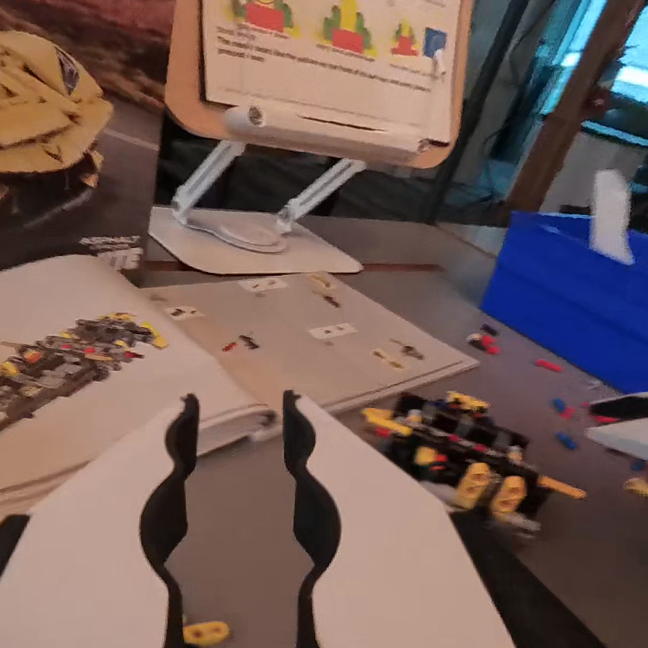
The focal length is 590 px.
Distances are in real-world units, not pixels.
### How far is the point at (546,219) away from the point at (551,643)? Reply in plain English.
The distance from the point at (546,219) to the point at (551,643) is 68 cm.

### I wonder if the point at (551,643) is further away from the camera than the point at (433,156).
No.

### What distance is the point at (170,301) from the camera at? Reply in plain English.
The point at (170,301) has a depth from the camera of 46 cm.

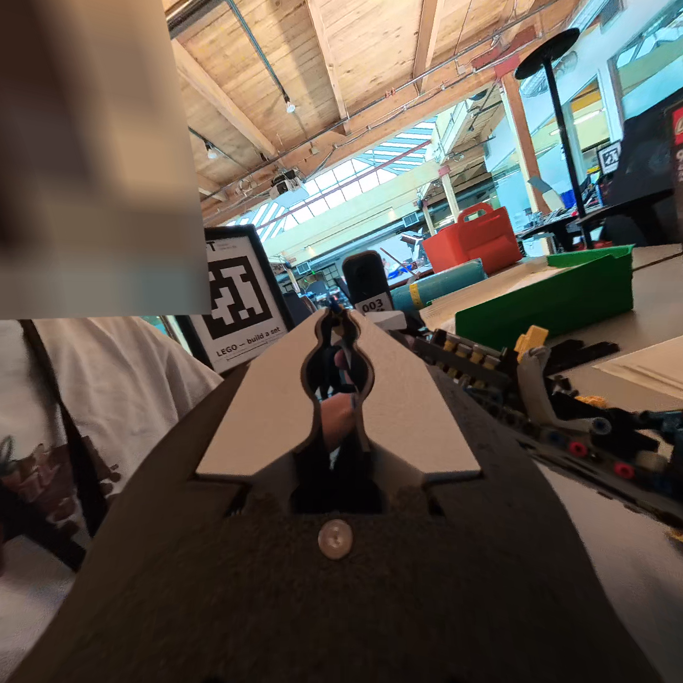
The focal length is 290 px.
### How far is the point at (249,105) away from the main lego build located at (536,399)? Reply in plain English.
The distance from the point at (249,105) to the main lego build located at (536,399) is 480 cm.

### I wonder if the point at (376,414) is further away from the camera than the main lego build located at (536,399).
No.

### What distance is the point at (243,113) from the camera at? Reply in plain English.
The point at (243,113) has a depth from the camera of 368 cm.

